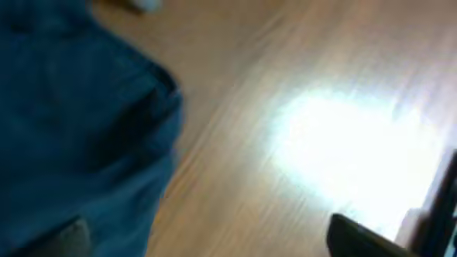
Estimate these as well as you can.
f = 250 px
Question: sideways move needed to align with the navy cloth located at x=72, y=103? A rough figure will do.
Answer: left by 132mm

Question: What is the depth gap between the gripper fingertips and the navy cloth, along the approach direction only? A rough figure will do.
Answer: 160mm

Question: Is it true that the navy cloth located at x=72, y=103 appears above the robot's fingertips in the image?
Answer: yes

